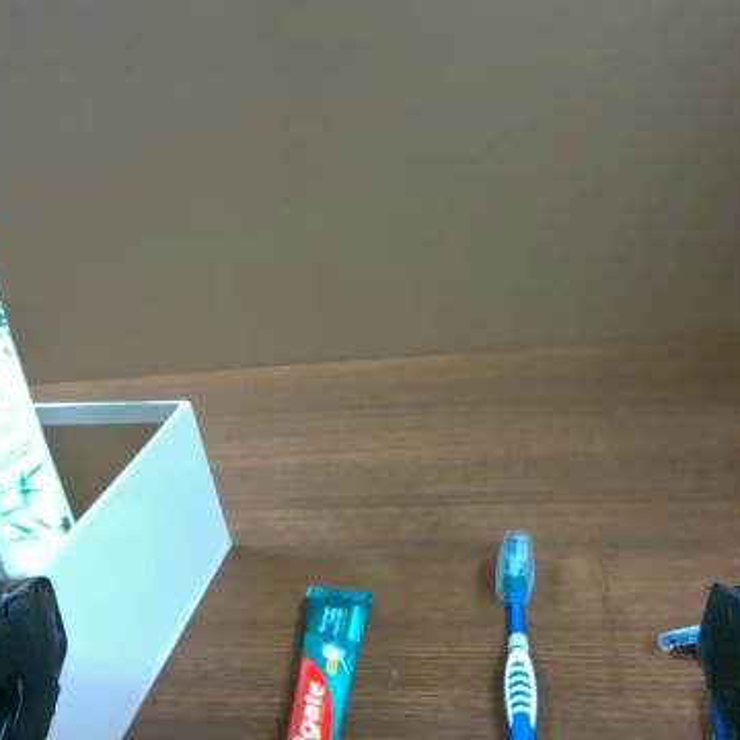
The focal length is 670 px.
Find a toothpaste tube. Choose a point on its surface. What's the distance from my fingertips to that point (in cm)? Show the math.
Where the fingertips would meet: at (397, 612), depth ≈ 9.5 cm
Toothpaste tube: at (338, 607), depth ≈ 33.6 cm
Ahead = object depth - fingertip depth = 33.6 - 9.5 = 24.1 cm
Right of the fingertips ≈ -3.0 cm
Down from the fingertips ≈ 8.6 cm
Total distance = √(ahead² + right² + down²) = √(24.1² + (-3.0)² + 8.6²) = 25.8 cm
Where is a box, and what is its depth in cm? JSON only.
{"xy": [138, 562], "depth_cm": 30.9}
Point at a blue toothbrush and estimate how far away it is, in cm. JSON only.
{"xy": [516, 545], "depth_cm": 34.4}
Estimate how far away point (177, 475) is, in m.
0.349
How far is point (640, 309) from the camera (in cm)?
59.5
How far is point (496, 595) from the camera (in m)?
0.347
